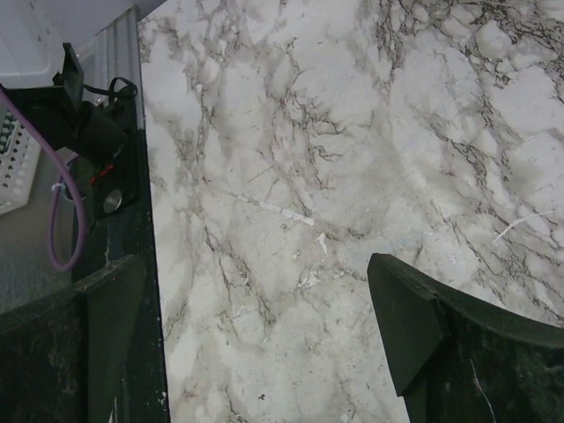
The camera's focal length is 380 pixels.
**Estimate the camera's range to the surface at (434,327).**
9.1 centimeters

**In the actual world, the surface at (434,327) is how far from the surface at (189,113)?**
42.6 centimeters

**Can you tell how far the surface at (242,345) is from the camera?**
31.5 centimeters

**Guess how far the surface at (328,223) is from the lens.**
32.1 centimeters

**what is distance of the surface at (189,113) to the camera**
46.2 centimeters

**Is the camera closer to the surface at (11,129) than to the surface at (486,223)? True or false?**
false

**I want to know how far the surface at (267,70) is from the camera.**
42.6 centimeters

